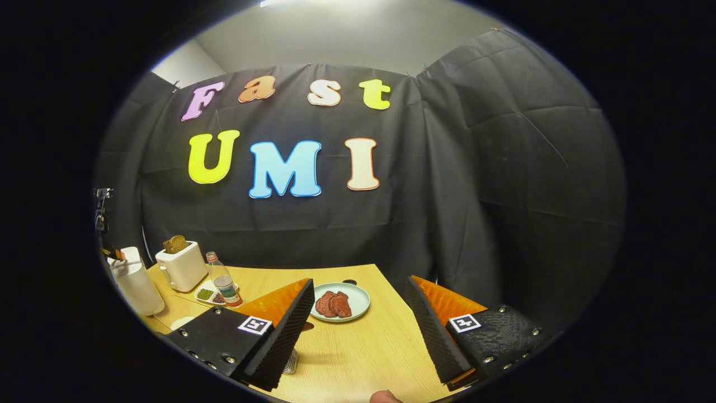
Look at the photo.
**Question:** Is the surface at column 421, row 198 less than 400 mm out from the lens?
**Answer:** no

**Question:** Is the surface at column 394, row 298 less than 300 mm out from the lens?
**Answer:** no

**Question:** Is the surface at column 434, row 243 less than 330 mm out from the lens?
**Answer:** no

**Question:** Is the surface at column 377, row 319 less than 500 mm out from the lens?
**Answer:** yes

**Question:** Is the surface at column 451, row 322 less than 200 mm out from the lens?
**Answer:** yes

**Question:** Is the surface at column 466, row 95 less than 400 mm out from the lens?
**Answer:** no

